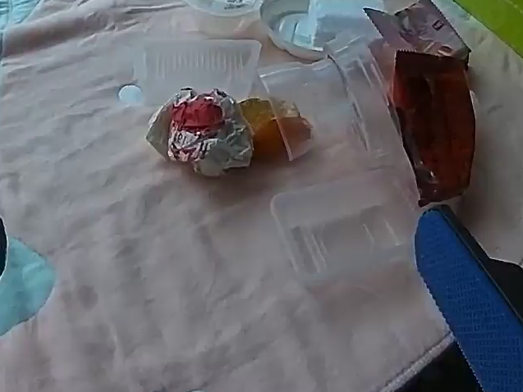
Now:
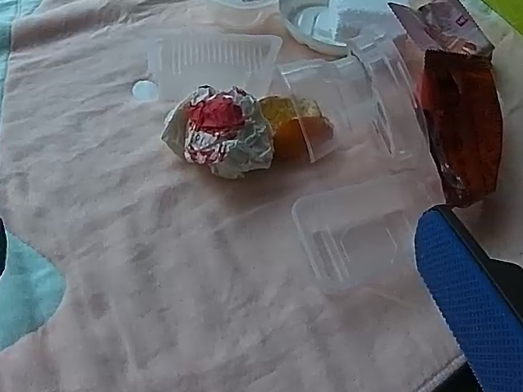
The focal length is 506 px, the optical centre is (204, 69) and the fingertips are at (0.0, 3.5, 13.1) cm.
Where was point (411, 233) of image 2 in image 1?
[398, 231]
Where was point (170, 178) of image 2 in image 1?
[154, 177]
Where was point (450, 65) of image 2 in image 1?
[422, 66]
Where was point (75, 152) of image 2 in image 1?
[65, 153]
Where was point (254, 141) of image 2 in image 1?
[234, 140]
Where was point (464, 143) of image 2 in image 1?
[437, 141]
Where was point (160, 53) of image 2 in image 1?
[145, 60]
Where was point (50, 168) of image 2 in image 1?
[40, 169]
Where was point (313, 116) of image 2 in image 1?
[291, 117]
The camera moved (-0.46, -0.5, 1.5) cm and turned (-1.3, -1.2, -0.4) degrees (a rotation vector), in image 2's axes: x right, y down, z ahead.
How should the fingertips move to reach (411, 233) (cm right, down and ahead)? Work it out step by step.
Match in image 1: (398, 231)
Lens distortion: too large to triangulate
Depth by eye ≈ 28.0 cm
Right of the camera ≈ 12.7 cm
Down from the camera ≈ 10.1 cm
From the fingertips = (right, down, depth) - fingertips = (12.7, 10.1, 28.0) - (0.0, 3.5, 13.1) = (12.7, 6.6, 14.9) cm
If I closed now, would that point be between the fingertips? no
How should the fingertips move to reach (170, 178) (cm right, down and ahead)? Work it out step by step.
Match in image 1: (154, 177)
Lens distortion: small
Corrected for the turn = (154, 177) rotated by (1.3, 1.2, 0.4) degrees = (164, 165)
Disparity in y = 165 - 178 = -13 px
Pixels from centre = 165 - 69 = 96 px
Depth = (focal length × move down - pixels from centre × move ahead) / disparity = (506 × (-0.5) - 96 × 1.5) / (-13) = (-253 - 144) / (-13) = -397 / (-13) = 30.5 cm
Right of the camera = (x - centre x) × depth / focal length = (170 - 204) × 30.5 / 506 = -2.0 cm
Down from the camera = (y - centre y) × depth / focal length = (178 - 69) × 30.5 / 506 = 6.6 cm
From the fingertips = (right, down, depth) - fingertips = (-2.0, 6.6, 30.5) - (0.0, 3.5, 13.1) = (-2.0, 3.1, 17.4) cm
If I closed now, would that point be between the fingertips? no
